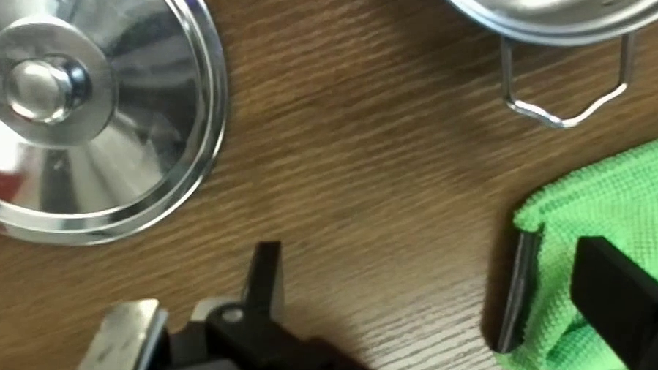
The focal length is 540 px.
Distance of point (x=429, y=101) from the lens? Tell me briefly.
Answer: Looks like 17.5 centimeters.
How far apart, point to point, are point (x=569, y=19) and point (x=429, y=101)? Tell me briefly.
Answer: Around 4.7 centimeters, point to point.
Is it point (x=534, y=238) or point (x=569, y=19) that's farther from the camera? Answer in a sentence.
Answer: Point (x=534, y=238), it's more distant.
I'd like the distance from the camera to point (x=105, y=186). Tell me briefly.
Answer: Maybe 17.2 centimeters.
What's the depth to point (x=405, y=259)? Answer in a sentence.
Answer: I'd estimate 19.2 centimeters.
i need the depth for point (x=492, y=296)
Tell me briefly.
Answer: 20.1 centimeters, roughly.
